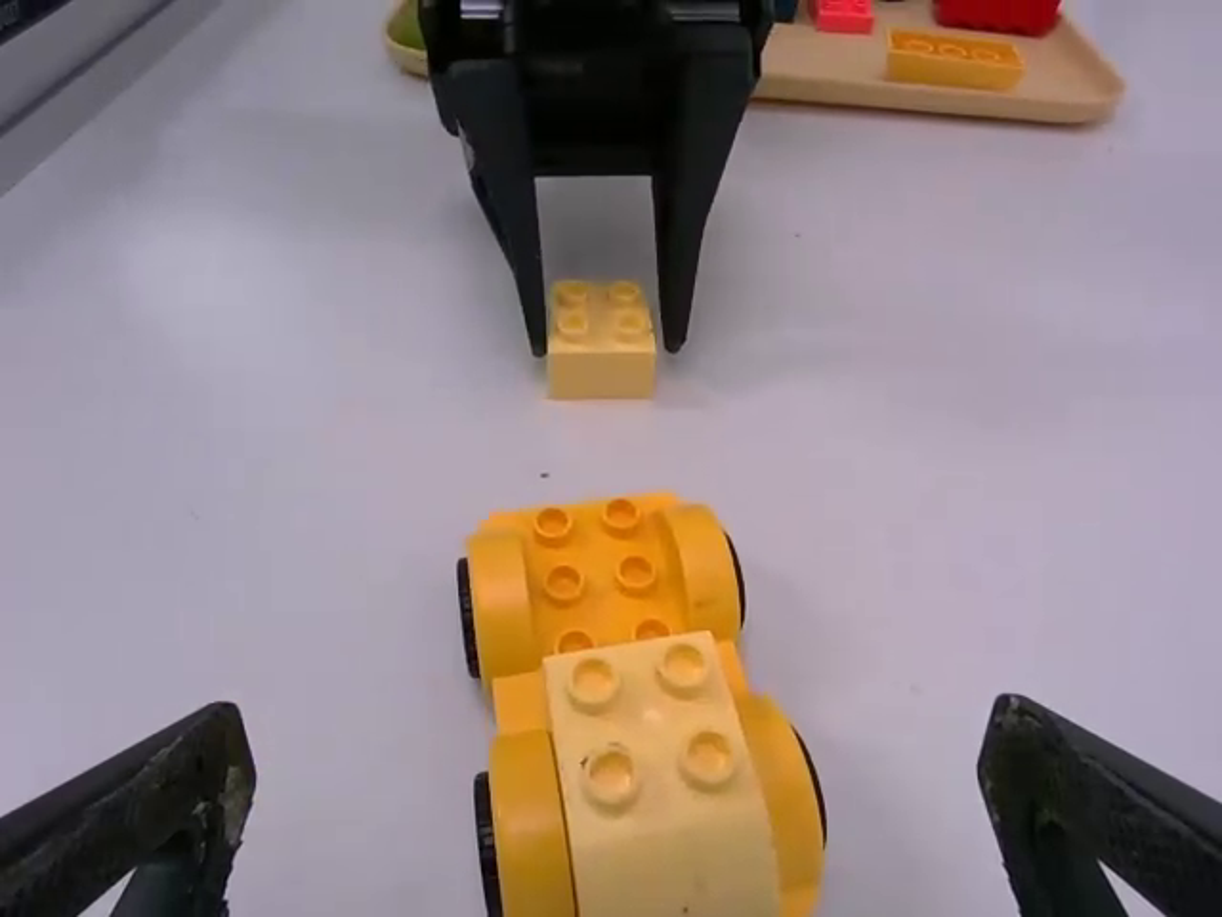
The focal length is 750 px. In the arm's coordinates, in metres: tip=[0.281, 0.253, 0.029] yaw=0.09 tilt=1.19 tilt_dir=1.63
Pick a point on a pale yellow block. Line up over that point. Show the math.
Pale yellow block: at (659, 782)
Where the gripper would land: (607, 813)
Error right in the image ≈ 0.009 m
Error up in the image ≈ 0.005 m
Image right, in the arm's axes = (cos(yaw), sin(yaw)) = (cos(0.09), sin(0.09)) = (0.996, 0.090)
Image up, in the arm's axes = (-sin(yaw), cos(yaw)) = (-0.090, 0.996)
Move = error right × image right + error up × image up = 0.009 × (0.996, 0.090) + 0.005 × (-0.090, 0.996) = (0.009, 0.006) m
Goal = tip + move = (0.281, 0.253) + (0.009, 0.006) = (0.290, 0.259) m
Distance to move = √(0.009² + 0.006²) = 0.011 m
Lined up to begin with (within 0.02 m)? 0.011 < 0.02, so yes
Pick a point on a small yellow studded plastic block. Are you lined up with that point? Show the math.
Small yellow studded plastic block: at (936, 58)
Where the gripper would land: (607, 813)
Error right in the image ≈ 0.155 m
Error up in the image ≈ 0.343 m
Image right, in the arm's axes = (cos(yaw), sin(yaw)) = (cos(0.09), sin(0.09)) = (0.996, 0.090)
Image up, in the arm's axes = (-sin(yaw), cos(yaw)) = (-0.090, 0.996)
Move = error right × image right + error up × image up = 0.155 × (0.996, 0.090) + 0.343 × (-0.090, 0.996) = (0.124, 0.356) m
Goal = tip + move = (0.281, 0.253) + (0.124, 0.356) = (0.405, 0.609) m
Distance to move = √(0.124² + 0.356²) = 0.377 m
Lined up (within 0.02 m)? 0.377 ≥ 0.02, so no
